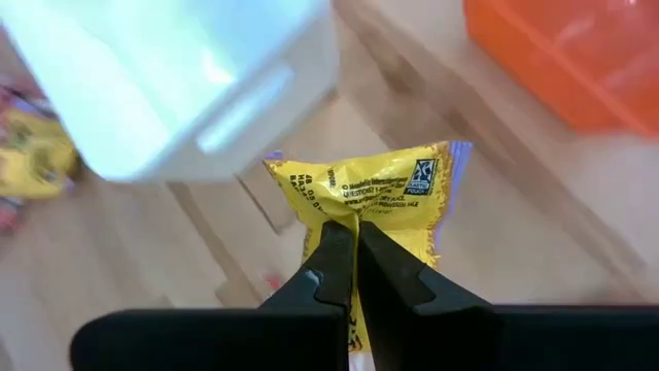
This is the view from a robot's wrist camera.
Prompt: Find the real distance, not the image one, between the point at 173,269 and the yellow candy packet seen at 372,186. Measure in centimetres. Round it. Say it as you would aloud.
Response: eighteen centimetres

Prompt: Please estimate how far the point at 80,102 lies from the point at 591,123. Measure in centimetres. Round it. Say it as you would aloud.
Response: twenty-five centimetres

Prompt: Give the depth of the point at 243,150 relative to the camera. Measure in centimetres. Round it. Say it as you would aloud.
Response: twenty centimetres

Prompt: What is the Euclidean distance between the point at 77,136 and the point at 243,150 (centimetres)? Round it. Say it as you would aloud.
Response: eight centimetres

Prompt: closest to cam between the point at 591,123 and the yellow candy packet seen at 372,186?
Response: the yellow candy packet seen at 372,186

